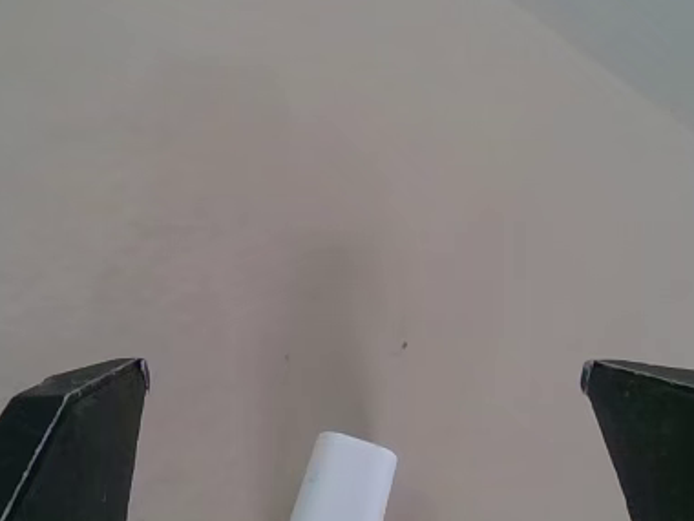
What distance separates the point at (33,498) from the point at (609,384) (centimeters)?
I'd say 7.4 centimeters.

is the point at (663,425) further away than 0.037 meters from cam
Yep.

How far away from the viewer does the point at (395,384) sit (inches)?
I'd estimate 6.6 inches.

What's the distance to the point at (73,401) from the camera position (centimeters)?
I'd say 7.5 centimeters.

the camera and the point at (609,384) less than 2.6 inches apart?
Nope.

